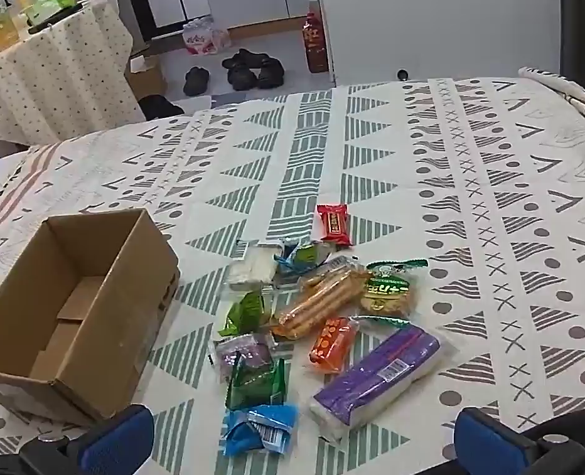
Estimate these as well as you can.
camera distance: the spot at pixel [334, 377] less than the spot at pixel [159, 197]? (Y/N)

Y.

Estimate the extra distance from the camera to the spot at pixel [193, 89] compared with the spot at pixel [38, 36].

125.0cm.

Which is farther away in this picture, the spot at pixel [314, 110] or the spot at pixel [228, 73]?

The spot at pixel [228, 73].

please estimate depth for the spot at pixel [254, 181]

63.2cm.

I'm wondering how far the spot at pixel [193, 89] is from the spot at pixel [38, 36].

127.7cm.

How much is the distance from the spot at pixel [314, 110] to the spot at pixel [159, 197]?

29.3cm.

